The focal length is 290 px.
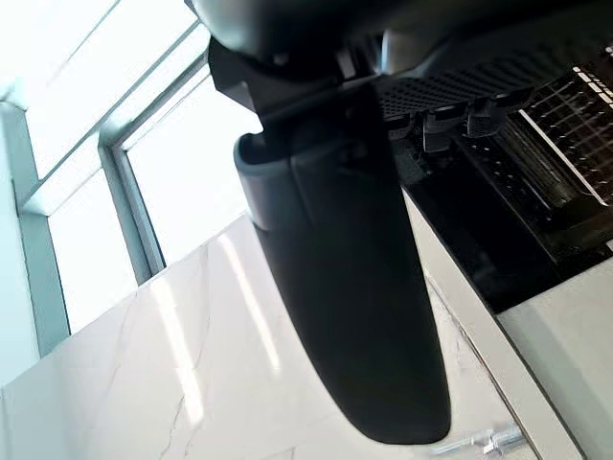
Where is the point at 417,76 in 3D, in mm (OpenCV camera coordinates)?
(19, -28, 52)

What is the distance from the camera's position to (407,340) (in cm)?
6.4

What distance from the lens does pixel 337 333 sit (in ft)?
0.21

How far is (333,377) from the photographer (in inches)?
2.74

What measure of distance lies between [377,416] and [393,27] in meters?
0.08

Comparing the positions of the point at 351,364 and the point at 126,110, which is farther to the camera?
the point at 126,110

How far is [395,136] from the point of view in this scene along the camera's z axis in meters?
0.12

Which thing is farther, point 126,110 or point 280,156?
point 126,110

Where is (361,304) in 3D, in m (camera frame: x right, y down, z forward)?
(0.010, 0.015, 0.060)

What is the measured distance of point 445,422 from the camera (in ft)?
0.24

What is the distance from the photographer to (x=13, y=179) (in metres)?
1.70

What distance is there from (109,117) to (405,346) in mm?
1907

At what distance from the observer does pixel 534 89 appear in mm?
83

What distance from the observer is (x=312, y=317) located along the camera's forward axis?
0.06m

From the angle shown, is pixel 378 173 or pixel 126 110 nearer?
pixel 378 173

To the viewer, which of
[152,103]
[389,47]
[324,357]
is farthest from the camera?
[152,103]

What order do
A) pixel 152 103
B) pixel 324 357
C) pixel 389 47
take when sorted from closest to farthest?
pixel 389 47 < pixel 324 357 < pixel 152 103

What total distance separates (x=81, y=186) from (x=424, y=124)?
84.49 inches

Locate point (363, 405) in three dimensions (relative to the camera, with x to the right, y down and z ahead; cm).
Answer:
(1.2, 4.2, 7.1)

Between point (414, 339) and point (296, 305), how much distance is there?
1.07 inches

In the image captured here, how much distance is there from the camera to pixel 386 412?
0.07 meters

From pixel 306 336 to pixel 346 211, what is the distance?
1.27 inches
